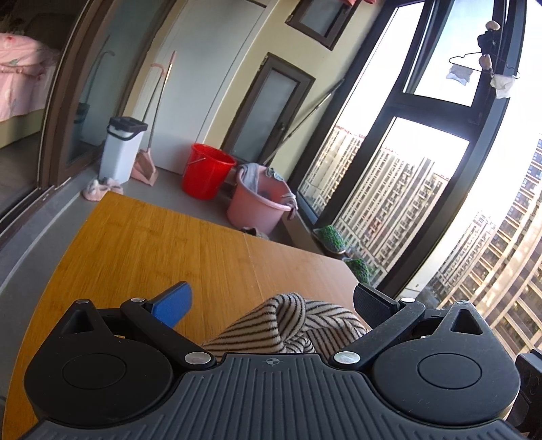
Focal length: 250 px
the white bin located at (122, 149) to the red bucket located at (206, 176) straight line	0.61 m
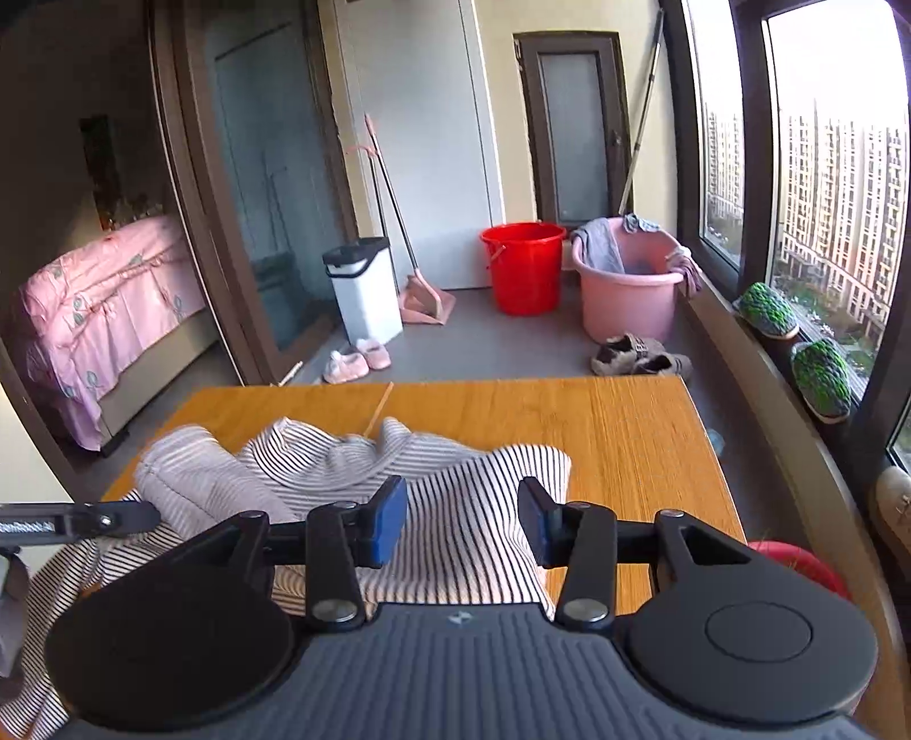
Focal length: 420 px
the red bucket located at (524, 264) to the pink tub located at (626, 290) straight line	0.44 m
